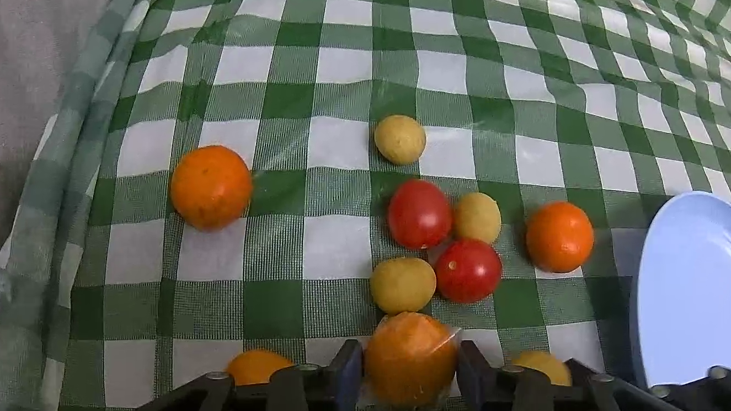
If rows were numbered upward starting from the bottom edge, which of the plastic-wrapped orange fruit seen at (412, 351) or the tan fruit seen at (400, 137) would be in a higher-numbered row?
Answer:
The tan fruit.
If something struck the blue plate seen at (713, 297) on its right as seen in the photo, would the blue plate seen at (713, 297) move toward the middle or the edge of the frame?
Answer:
The middle.
